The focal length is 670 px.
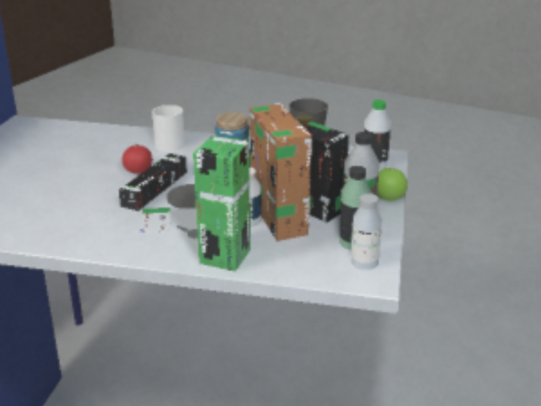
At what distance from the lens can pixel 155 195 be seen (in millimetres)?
1379

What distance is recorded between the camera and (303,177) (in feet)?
3.912

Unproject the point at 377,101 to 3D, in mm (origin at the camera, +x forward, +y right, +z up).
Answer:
(1436, 233, 219)

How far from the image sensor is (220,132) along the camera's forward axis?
1343 mm

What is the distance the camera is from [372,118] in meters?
1.438

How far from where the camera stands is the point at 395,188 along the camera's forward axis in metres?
1.324

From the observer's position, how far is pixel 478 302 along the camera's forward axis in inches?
98.66

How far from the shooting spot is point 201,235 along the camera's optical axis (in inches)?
45.33

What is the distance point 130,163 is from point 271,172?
1.248 feet

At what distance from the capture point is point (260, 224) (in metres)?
1.291

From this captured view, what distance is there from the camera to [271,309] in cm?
248.7

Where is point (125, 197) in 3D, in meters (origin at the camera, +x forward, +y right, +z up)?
(1.333, -0.282, 0.013)

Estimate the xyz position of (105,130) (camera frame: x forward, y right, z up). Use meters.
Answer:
(1.669, -0.406, 0.180)

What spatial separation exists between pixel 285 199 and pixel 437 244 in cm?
177.6
